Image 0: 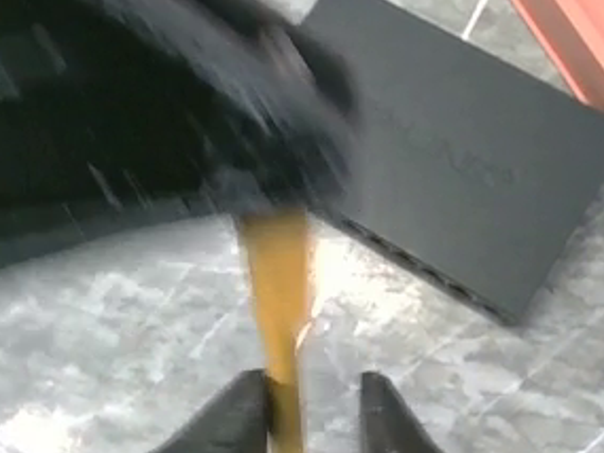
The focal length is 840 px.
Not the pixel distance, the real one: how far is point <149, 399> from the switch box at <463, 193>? around 6.9 in
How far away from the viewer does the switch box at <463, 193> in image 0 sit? around 14.5 in
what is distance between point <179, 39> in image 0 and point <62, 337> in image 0 around 13.4 in
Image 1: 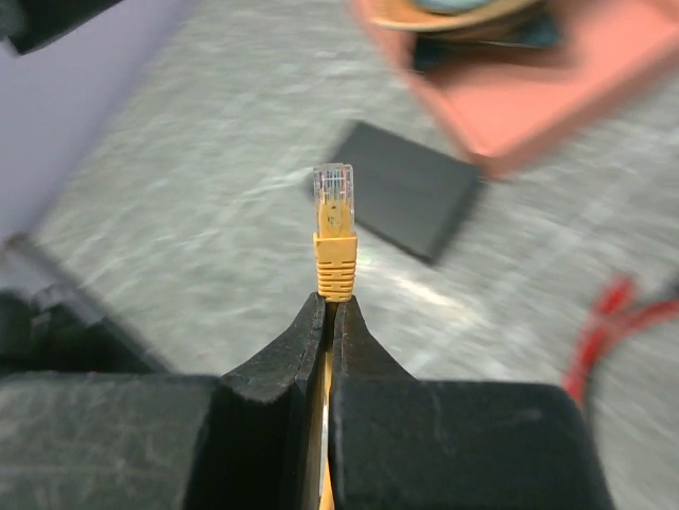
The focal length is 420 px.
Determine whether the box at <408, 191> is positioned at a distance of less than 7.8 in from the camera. no
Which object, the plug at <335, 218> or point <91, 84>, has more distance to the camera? point <91, 84>
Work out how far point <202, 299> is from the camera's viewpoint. around 19.2 in
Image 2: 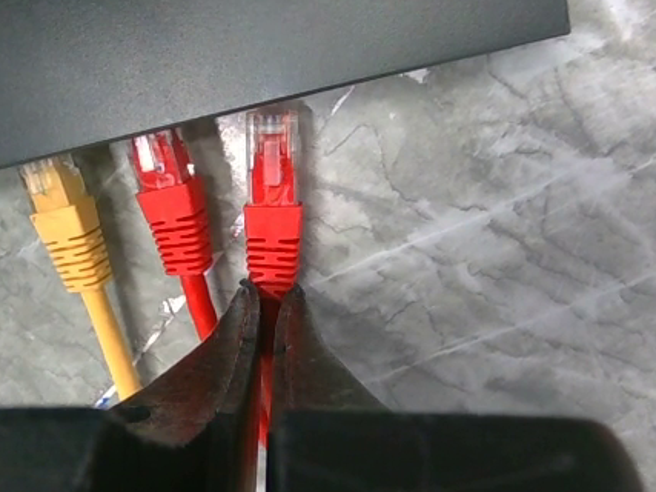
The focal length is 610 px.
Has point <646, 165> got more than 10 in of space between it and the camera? no
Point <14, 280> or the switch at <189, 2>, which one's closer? the switch at <189, 2>
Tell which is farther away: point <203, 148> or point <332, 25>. point <203, 148>
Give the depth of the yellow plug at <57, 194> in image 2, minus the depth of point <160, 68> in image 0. 1.6 in
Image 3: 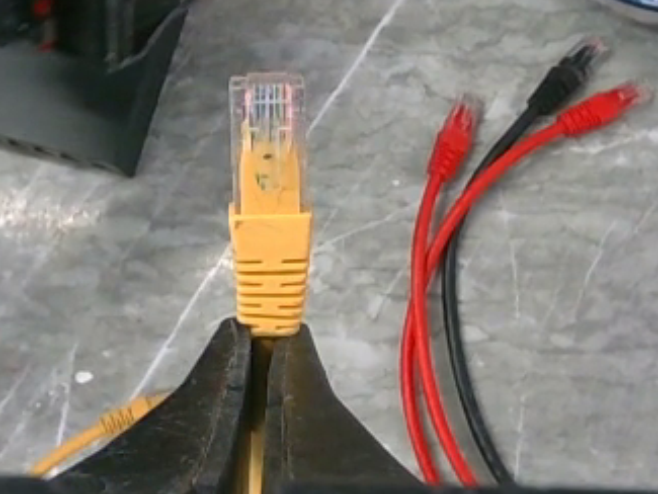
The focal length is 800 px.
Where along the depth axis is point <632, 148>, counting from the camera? around 14.2 in
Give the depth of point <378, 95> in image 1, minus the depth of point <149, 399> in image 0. 4.0 in
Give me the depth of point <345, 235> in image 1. around 5.0 in
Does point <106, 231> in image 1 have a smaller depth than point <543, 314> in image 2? no
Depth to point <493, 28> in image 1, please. around 15.0 in
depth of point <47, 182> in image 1 around 26.3 in
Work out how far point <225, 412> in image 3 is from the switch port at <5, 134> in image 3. around 12.6 in
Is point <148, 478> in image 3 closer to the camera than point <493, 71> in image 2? yes
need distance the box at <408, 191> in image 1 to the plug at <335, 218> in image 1 around 11.6 in
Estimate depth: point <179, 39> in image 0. around 3.8 in
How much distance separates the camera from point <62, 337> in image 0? around 16.2 in
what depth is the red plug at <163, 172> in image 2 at around 5.2 in
